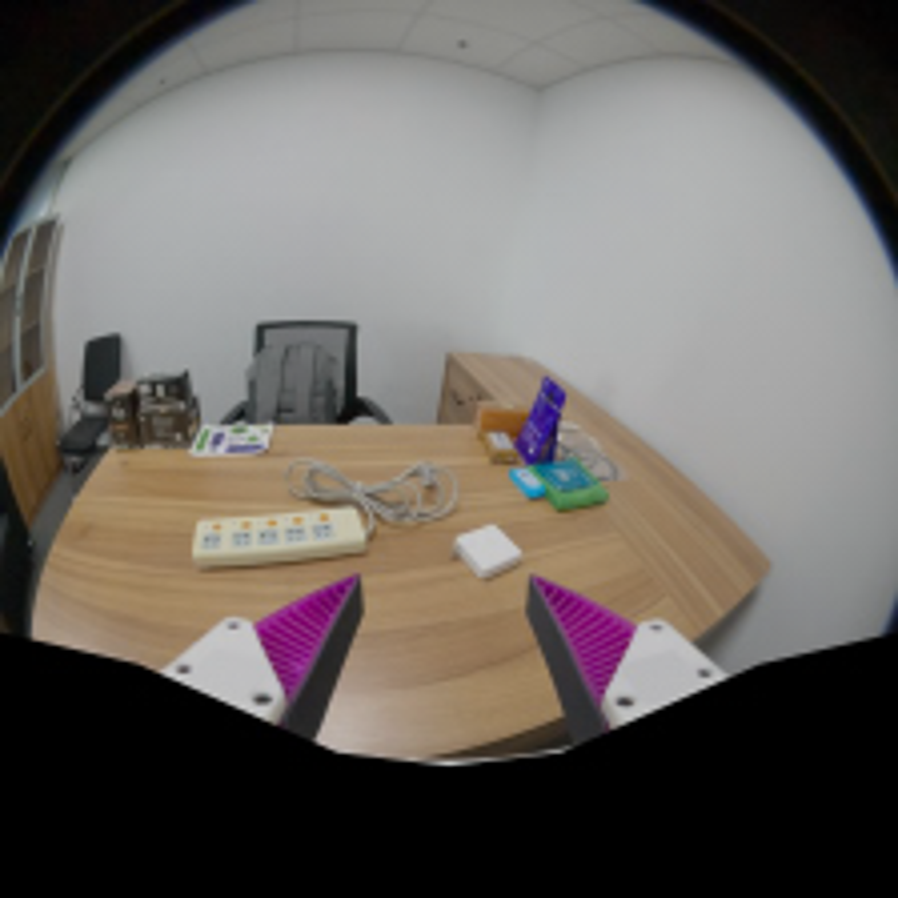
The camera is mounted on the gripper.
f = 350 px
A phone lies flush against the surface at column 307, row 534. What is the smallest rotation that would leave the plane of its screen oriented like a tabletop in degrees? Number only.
1
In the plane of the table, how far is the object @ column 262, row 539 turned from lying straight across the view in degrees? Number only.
23
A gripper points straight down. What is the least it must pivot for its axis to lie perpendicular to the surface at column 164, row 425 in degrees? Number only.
87
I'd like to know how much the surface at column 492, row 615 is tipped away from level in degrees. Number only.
0
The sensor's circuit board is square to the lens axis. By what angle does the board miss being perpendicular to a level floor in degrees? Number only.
29
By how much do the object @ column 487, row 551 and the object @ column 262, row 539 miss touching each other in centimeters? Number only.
13.0
